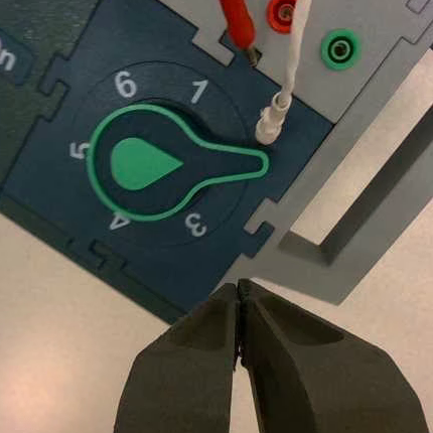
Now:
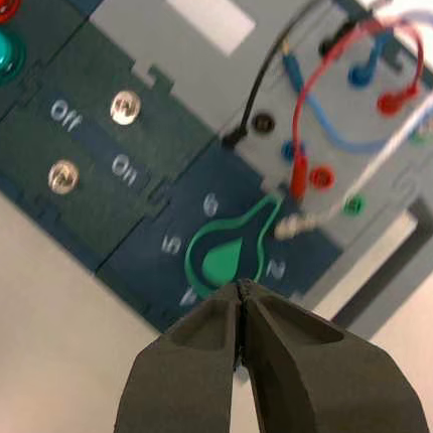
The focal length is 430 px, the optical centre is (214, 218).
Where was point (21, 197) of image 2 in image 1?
out of view
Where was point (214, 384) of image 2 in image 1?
on the gripper
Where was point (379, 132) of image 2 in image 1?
out of view
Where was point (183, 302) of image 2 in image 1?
[112, 229]
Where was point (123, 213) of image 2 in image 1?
[10, 116]
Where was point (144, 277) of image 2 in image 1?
[57, 201]
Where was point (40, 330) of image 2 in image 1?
[2, 275]
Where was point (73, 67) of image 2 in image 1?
out of view
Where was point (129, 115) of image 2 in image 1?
out of view
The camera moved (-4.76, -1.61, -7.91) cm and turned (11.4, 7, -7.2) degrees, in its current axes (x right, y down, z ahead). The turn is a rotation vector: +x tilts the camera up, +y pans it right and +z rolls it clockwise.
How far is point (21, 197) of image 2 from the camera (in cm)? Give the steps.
Same point in image 1: out of view, so can't triangulate
Depth by eye ~ 24.9 cm
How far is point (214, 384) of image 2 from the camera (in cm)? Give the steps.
Same point in image 1: it moves with the camera, so can't triangulate
Depth by eye ~ 7.3 cm
